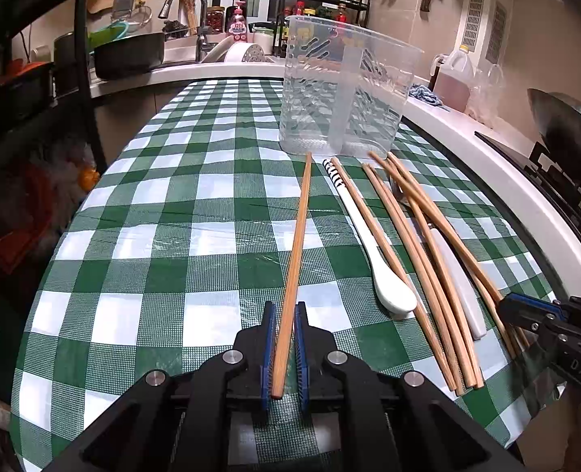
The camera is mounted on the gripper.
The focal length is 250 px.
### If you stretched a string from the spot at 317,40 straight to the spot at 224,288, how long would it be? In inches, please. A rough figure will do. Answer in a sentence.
The actual distance between the spot at 317,40 and the spot at 224,288 is close to 9 inches.

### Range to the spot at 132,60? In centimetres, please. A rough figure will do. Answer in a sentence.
From where the picture was taken, the spot at 132,60 is about 43 centimetres away.

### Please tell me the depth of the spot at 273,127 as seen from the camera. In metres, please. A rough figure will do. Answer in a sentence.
The spot at 273,127 lies at roughly 0.32 metres from the camera.

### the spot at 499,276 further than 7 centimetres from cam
yes

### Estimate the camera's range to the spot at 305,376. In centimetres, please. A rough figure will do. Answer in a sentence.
The depth of the spot at 305,376 is 7 centimetres.

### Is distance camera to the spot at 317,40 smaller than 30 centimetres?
yes

